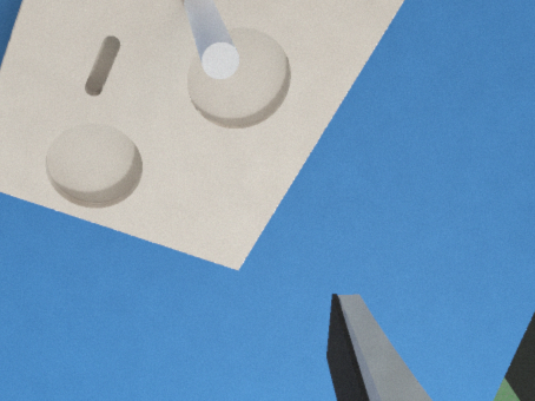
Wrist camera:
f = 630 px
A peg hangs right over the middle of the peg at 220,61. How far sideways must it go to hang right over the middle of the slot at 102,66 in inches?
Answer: 1.7 inches.
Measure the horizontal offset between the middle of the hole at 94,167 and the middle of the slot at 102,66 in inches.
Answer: 1.7 inches.
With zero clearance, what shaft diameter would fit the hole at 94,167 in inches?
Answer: 1.6 inches.
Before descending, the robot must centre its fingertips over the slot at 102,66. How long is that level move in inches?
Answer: 0.6 inches.
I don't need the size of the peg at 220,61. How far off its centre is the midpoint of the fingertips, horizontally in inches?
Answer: 1.4 inches.
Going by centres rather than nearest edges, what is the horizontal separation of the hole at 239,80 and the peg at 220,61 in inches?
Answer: 1.3 inches.
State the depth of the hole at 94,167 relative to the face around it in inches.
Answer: 0.2 inches.
